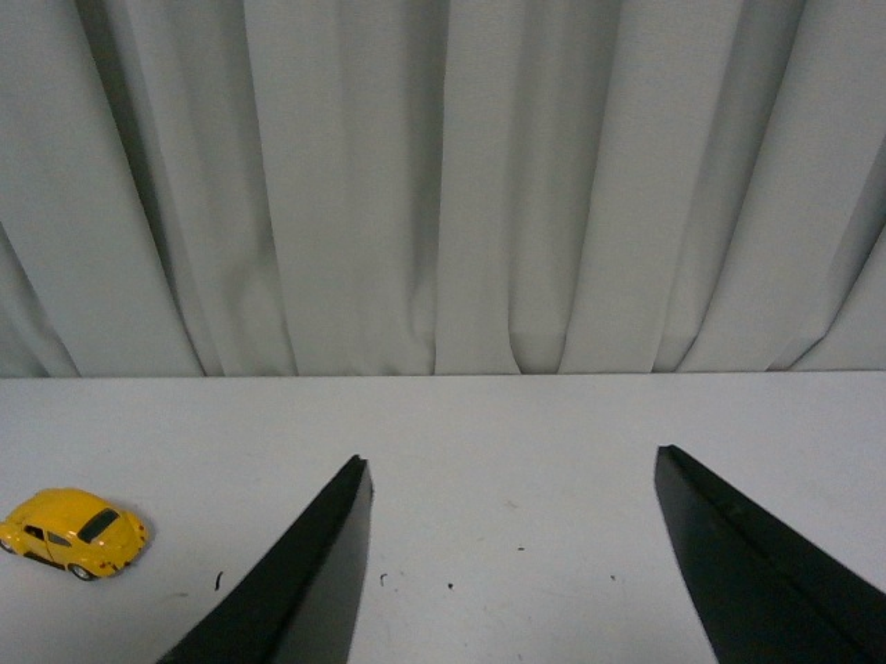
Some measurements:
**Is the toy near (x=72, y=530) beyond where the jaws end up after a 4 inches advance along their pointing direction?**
yes

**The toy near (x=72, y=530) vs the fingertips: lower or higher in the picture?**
In the picture, the toy near (x=72, y=530) appears lower than the fingertips.

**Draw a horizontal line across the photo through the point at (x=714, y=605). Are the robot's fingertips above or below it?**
In the photo, the robot's fingertips are above the point at (x=714, y=605).

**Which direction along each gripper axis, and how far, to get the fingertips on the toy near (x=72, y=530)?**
Shift 25.0 centimetres to the left, 21.7 centimetres down and 16.8 centimetres forward.

